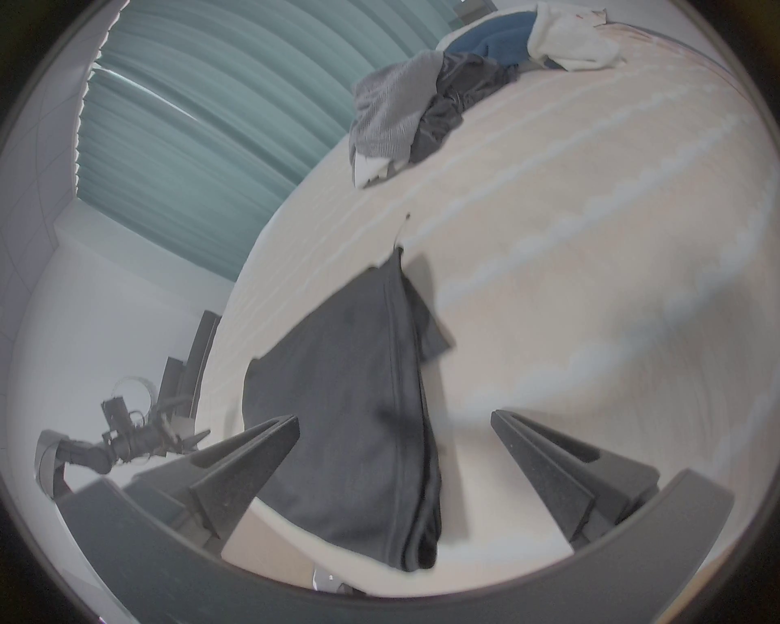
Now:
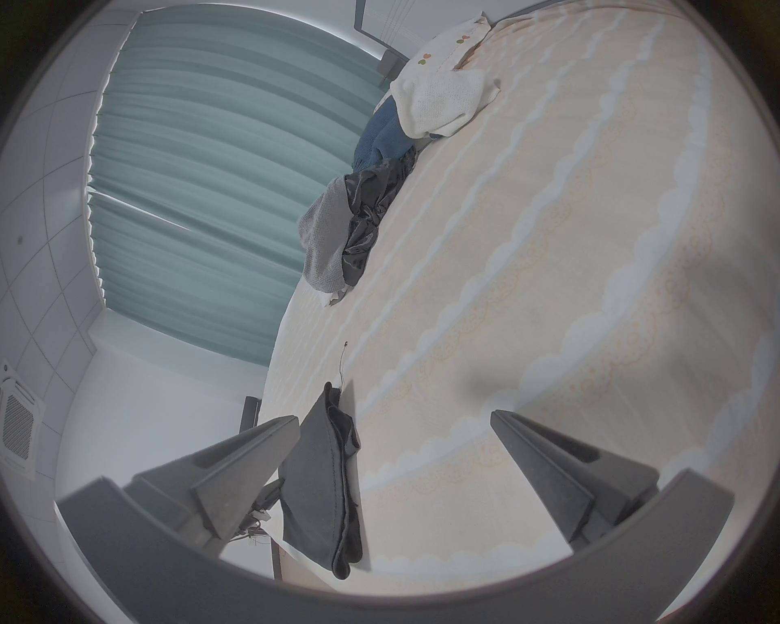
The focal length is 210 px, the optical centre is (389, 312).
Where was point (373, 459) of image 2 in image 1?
[499, 362]
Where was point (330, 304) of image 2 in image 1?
[367, 184]
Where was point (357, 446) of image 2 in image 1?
[449, 344]
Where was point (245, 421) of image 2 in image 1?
[199, 338]
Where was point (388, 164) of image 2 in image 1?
[495, 62]
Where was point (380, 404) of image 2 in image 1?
[511, 276]
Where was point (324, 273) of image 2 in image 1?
[391, 132]
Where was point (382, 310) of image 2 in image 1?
[495, 175]
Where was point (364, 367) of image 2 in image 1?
[460, 234]
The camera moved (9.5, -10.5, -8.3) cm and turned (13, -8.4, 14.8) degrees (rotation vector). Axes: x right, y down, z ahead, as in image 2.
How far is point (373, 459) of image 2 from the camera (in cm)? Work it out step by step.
In image 1: (499, 362)
Lens distortion: too large to triangulate
Depth by eye ≈ 17.1 cm
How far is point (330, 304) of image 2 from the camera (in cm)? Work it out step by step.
In image 1: (367, 184)
Lens distortion: too large to triangulate
Depth by eye ≈ 43.8 cm
